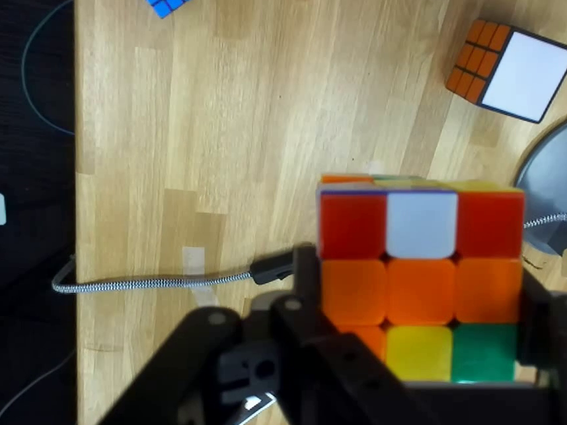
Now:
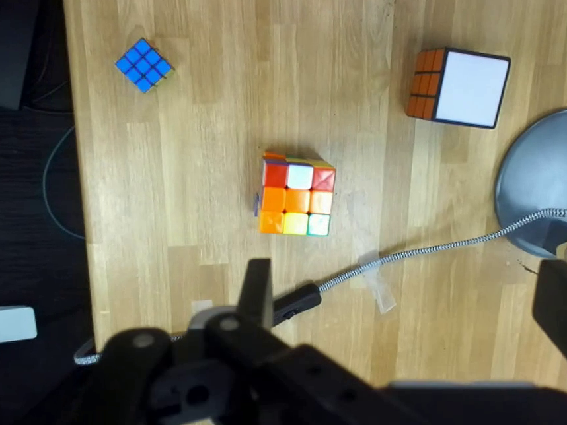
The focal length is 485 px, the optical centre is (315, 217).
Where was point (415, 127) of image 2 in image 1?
[452, 102]
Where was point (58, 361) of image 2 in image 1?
[26, 248]
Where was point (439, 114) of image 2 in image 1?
[486, 99]
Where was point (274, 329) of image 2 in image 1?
[264, 286]
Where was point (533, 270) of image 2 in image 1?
[534, 264]
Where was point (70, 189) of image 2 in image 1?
[52, 75]
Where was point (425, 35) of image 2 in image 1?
[487, 0]
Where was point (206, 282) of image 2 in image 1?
[201, 229]
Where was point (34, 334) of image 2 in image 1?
[3, 221]
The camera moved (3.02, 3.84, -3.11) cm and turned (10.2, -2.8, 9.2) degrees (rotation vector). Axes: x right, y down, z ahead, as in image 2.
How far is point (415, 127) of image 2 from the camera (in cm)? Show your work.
In image 1: (452, 102)
Lens distortion: small
Corrected for the turn = (452, 102) rotated by (-10.2, 2.8, -9.2) degrees = (460, 167)
Disparity in x = 460 - 415 = 45 px
Pixels from centre = 460 - 315 = 145 px
Depth = (focal length * move right - pixels from centre * move ahead) / disparity = (485 * 3.02 - 145 * (-3.11)) / 45 = (1464.7 - (-450.95)) / 45 = 1915.65 / 45 = 42.6 cm
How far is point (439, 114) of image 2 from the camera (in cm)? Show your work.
In image 1: (486, 99)
Lens distortion: small
Corrected for the turn = (486, 99) rotated by (-10.2, 2.8, -9.2) degrees = (493, 159)
Disparity in x = 493 - 439 = 54 px
Pixels from centre = 493 - 315 = 178 px
Depth = (focal length * move right - pixels from centre * move ahead) / disparity = (485 * 3.02 - 178 * (-3.11)) / 54 = (1464.7 - (-553.58)) / 54 = 2018.28 / 54 = 37.4 cm
